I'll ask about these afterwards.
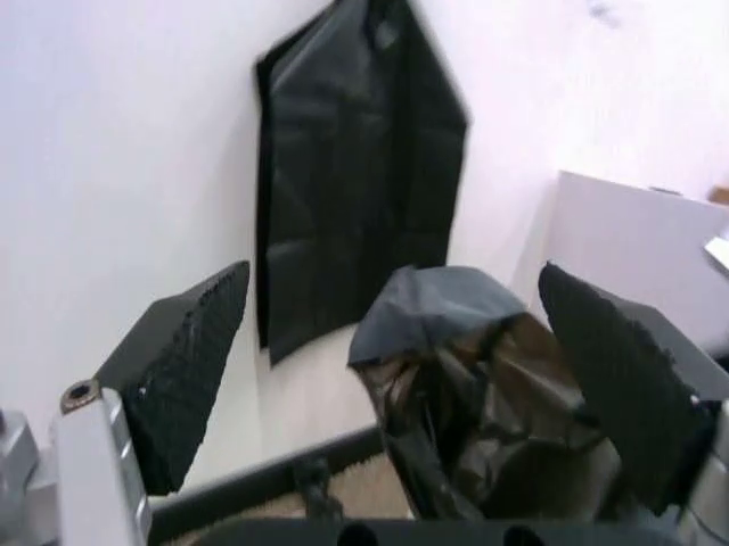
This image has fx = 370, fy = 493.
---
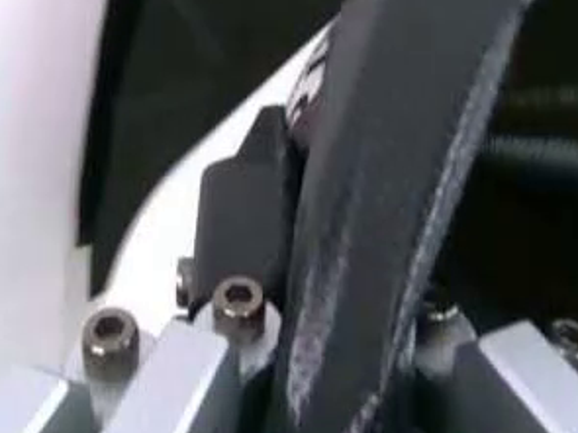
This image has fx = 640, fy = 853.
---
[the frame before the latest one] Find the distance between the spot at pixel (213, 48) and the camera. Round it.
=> approx. 15 inches
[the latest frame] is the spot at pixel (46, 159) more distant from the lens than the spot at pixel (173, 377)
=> yes
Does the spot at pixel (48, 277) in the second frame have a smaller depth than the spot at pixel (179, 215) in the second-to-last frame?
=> no
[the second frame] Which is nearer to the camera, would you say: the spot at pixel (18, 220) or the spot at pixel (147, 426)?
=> the spot at pixel (147, 426)
